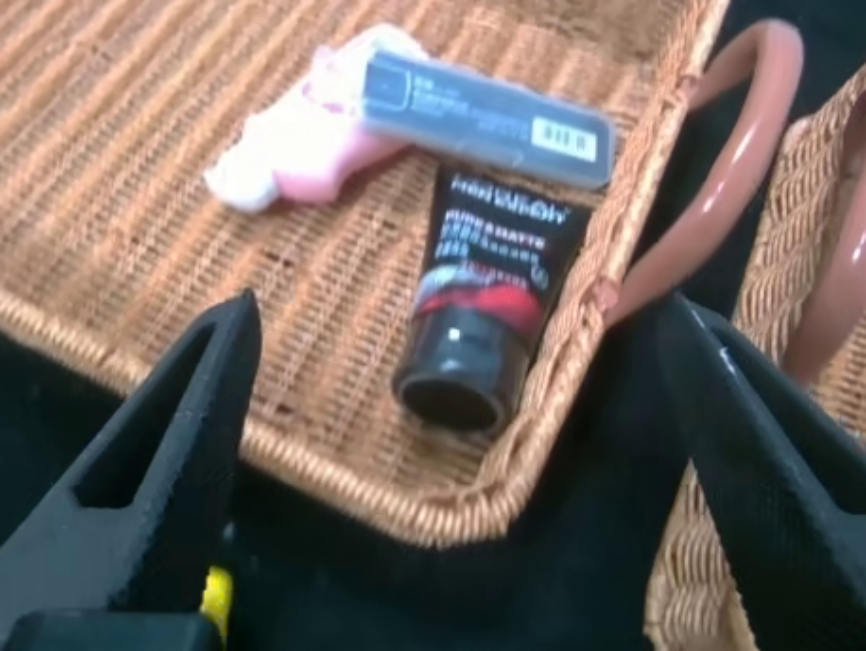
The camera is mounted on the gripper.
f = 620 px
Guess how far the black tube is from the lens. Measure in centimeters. 26.2
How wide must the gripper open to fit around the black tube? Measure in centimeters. 5.0
